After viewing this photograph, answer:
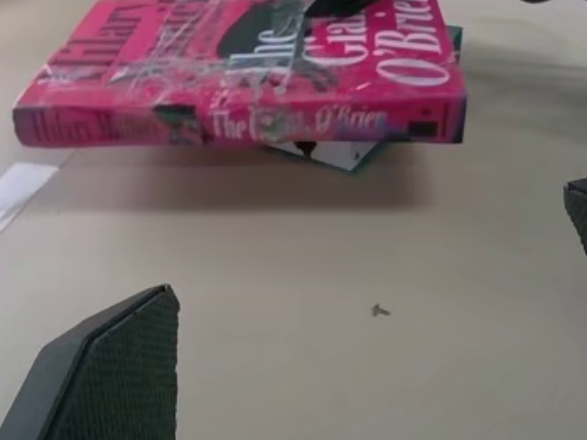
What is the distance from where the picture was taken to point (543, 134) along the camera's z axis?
40.1cm

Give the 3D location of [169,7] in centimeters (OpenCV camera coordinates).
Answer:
(-8.3, -14.3, 44.8)

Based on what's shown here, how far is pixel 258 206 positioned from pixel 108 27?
0.551ft

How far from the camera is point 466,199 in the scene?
13.92 inches

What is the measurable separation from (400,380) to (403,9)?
0.818 feet

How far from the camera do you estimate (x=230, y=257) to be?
0.33m

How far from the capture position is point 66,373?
0.08m

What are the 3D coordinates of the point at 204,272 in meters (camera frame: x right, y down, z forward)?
(-0.042, 0.025, 0.317)

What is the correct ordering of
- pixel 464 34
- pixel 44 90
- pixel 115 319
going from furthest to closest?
pixel 464 34 > pixel 44 90 > pixel 115 319

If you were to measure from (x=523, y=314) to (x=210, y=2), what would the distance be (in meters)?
0.29

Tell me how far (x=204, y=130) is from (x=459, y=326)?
0.524ft

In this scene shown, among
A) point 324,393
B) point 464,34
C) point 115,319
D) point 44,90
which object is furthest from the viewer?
point 464,34

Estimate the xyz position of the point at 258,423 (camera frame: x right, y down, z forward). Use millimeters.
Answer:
(-13, 76, 246)

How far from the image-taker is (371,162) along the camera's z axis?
0.39m

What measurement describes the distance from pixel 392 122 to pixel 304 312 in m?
0.11

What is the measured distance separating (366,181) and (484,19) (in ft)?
0.80

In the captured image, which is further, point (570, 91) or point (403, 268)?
point (570, 91)

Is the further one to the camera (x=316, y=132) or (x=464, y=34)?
(x=464, y=34)

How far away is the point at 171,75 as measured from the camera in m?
0.37

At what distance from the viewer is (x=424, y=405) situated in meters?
0.25

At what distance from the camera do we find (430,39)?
38.0 centimetres

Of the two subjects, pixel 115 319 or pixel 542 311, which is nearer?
pixel 115 319

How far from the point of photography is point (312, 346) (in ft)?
0.90
